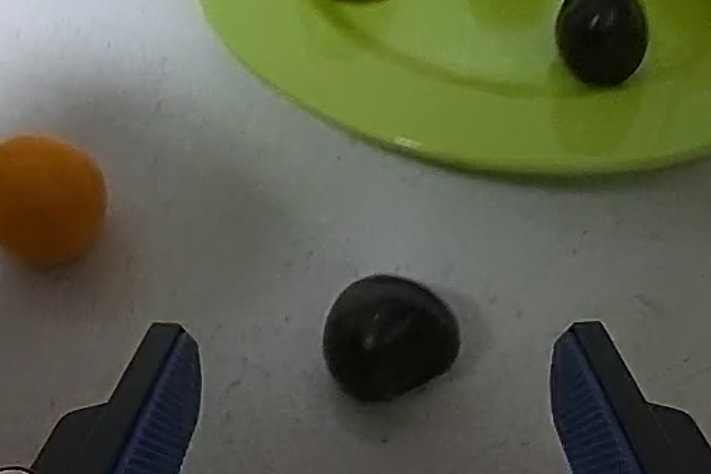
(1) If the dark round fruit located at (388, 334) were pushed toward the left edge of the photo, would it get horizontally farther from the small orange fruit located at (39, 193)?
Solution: no
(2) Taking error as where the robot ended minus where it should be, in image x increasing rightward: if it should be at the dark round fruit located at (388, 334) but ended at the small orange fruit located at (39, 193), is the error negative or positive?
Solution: negative
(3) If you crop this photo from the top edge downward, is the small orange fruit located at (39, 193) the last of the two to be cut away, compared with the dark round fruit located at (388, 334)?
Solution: no
